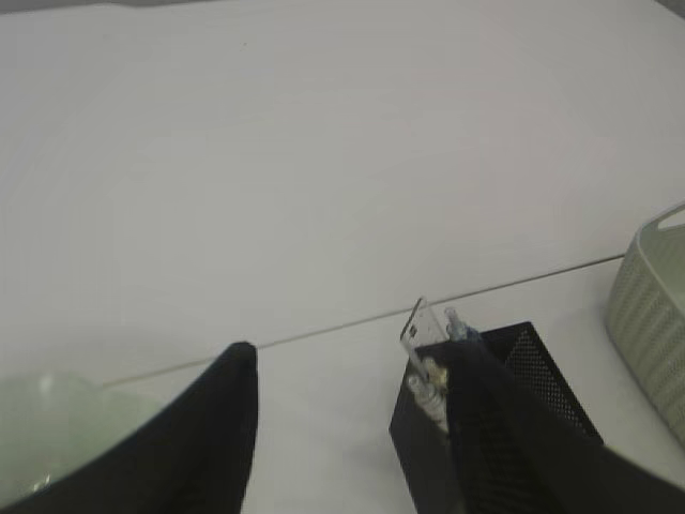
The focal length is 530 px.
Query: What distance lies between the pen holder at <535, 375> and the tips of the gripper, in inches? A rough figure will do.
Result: about 8 inches
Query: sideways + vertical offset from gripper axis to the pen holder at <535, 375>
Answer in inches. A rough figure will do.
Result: right 4 inches, down 4 inches
